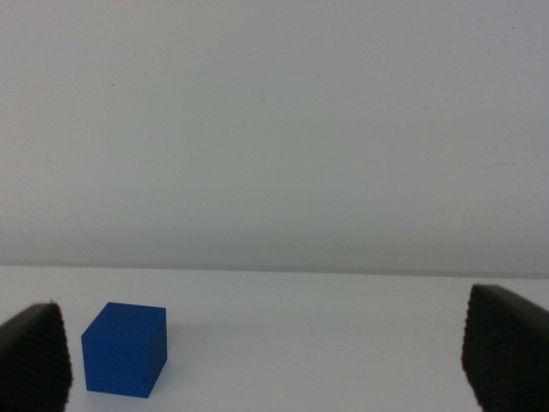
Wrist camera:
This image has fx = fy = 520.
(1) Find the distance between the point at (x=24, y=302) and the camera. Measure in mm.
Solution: The depth is 516 millimeters.
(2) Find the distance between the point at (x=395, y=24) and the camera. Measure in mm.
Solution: The depth is 559 millimeters.
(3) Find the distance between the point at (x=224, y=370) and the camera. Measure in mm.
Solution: The depth is 434 millimeters.
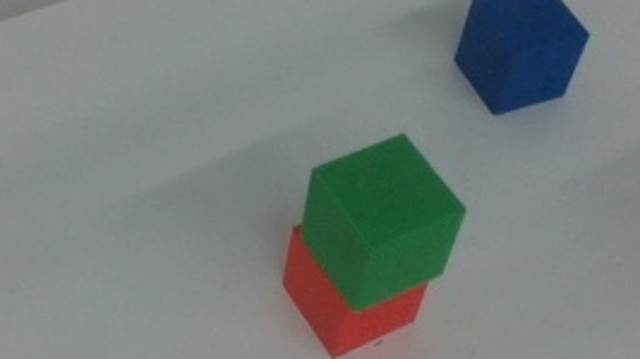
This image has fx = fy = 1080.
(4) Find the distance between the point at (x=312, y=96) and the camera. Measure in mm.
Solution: The depth is 634 millimeters.
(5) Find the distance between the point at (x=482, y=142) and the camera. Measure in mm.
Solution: The depth is 620 millimeters.
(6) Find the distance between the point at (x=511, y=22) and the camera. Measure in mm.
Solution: The depth is 628 millimeters.
